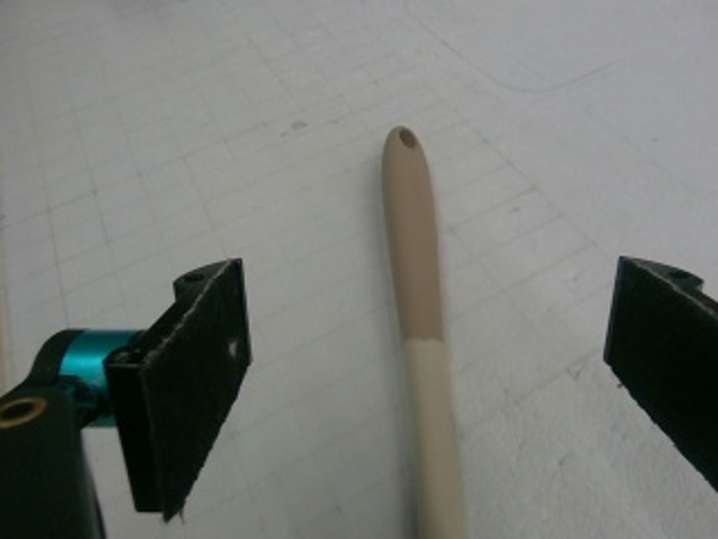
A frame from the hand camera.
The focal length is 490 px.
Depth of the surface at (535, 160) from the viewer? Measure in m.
0.24
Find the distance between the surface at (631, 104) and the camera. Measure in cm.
25
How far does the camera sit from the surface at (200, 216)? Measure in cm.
24
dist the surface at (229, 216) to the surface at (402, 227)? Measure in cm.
9
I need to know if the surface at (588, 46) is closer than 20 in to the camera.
Yes.
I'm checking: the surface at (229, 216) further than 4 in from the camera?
Yes.
